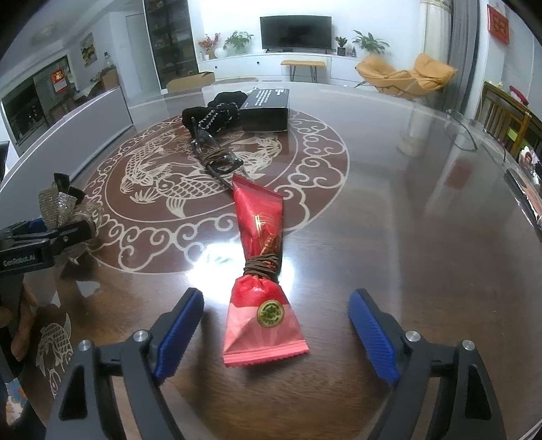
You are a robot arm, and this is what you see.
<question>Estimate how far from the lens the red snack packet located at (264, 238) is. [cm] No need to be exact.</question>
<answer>12 cm</answer>
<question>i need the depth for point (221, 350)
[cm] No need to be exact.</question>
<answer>10 cm</answer>
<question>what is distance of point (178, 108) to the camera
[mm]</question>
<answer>396 mm</answer>
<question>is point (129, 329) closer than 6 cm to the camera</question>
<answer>nope</answer>
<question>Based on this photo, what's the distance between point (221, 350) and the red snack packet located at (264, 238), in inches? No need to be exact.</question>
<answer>3 in</answer>
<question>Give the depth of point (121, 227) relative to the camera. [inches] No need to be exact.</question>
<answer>7 in</answer>
